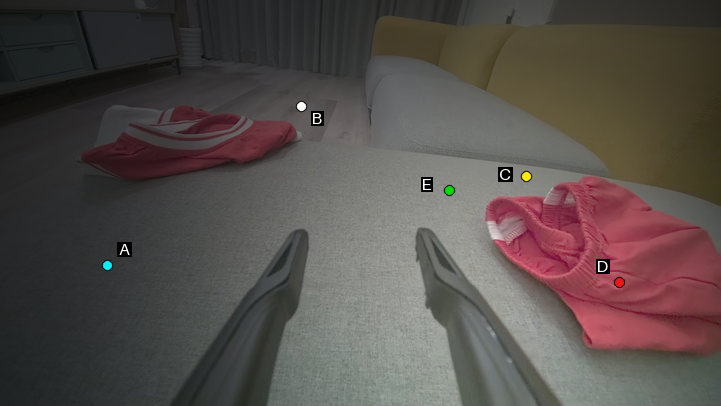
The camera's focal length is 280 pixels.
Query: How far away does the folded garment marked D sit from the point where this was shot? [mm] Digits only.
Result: 181
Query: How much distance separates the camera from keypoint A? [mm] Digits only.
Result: 196
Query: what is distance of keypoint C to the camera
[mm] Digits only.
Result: 405
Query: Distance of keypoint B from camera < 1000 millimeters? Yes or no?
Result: no
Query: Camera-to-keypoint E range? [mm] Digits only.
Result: 331
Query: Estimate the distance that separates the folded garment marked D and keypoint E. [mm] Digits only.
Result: 182
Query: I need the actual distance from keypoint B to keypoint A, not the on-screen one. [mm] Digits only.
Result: 2005
